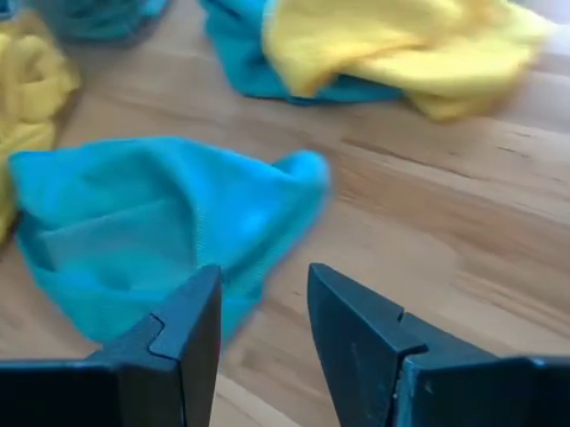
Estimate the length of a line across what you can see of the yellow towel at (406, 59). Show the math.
Actual span ~ 16.3 cm
Endpoints: (271, 59), (532, 59)
Span in pixels = 532 - 271 = 261 px
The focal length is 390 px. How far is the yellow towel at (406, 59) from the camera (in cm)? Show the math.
Distance = focal length * actual span / span in pixels = 390 * 16.3 / 261 = 24.4 cm
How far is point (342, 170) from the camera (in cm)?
26.7
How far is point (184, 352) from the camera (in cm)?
6.0
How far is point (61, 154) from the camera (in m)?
0.324
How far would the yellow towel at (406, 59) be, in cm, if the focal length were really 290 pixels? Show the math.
Distance = focal length * actual span / span in pixels = 290 * 16.3 / 261 = 18.1 cm
